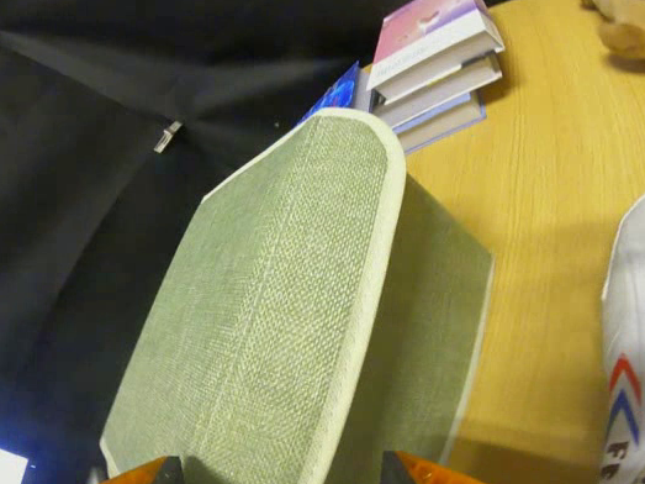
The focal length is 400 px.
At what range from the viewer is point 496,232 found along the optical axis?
314 millimetres

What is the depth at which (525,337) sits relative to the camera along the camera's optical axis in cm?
24.2

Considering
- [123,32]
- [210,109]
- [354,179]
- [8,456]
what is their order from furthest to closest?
1. [210,109]
2. [123,32]
3. [8,456]
4. [354,179]

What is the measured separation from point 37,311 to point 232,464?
90.8 centimetres

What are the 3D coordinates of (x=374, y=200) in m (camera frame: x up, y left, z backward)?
(0.021, -0.023, -0.175)

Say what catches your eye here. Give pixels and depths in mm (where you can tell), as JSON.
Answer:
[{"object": "wooden table", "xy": [570, 147], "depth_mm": 289}, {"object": "storage box", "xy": [453, 295], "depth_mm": 249}, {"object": "brown plush toy", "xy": [641, 11]}]

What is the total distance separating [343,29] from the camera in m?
0.727

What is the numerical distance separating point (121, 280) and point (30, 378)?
36.5 centimetres

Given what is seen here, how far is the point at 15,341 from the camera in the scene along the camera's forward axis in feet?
2.377

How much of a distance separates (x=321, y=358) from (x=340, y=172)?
0.324 ft

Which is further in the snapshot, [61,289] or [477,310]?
[61,289]

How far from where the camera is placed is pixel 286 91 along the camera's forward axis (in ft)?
3.199

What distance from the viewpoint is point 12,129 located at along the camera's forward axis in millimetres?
811

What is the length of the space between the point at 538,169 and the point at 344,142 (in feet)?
0.673

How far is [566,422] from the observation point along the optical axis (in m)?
0.184

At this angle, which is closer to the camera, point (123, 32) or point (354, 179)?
point (354, 179)

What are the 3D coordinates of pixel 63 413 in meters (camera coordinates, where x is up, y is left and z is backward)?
(-0.451, 0.620, -0.742)

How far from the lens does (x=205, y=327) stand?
19.7 cm
